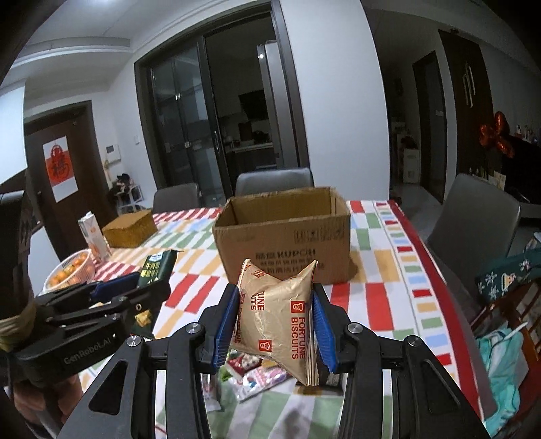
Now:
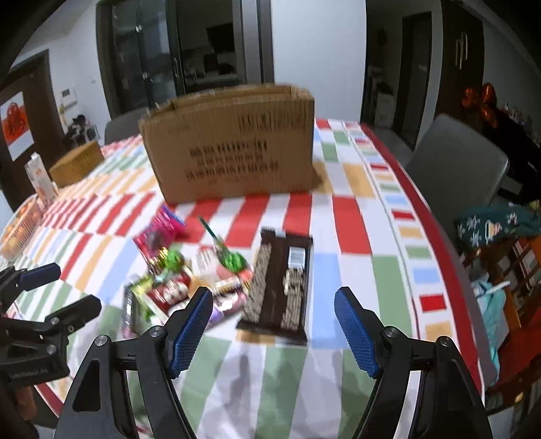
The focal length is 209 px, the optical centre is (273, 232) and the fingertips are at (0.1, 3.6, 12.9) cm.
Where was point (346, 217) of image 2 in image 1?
[376, 301]
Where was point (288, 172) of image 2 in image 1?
[332, 270]
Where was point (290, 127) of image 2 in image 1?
[333, 237]
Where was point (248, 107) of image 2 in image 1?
[301, 225]
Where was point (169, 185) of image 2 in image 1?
[236, 277]
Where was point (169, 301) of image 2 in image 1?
[245, 367]
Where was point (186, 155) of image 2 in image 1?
[252, 258]
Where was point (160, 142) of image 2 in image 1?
[230, 246]
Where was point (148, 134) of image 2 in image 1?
[220, 238]
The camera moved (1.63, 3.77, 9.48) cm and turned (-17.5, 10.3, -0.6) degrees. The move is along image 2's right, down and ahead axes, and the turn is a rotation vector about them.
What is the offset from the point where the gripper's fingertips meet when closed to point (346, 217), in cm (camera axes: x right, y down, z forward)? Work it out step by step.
Same point in image 1: (376, 301)
Lens distortion: too large to triangulate
Estimated depth ~ 27.9 cm
Right of the camera ~ 10.2 cm
Down from the camera ~ -2.2 cm
Offset = (right, down, depth) - fingertips = (10.2, -2.2, 27.9) - (0.1, 3.6, 12.9) = (10.1, -5.8, 15.0) cm
Would the fingertips close on that exact spot? no
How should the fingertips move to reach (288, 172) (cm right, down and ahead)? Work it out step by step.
Same point in image 1: (332, 270)
Lens distortion: too large to triangulate
Estimated depth ~ 28.6 cm
Right of the camera ~ 2.2 cm
Down from the camera ~ -8.6 cm
Offset = (right, down, depth) - fingertips = (2.2, -8.6, 28.6) - (0.1, 3.6, 12.9) = (2.1, -12.2, 15.7) cm
Would the fingertips close on that exact spot? no
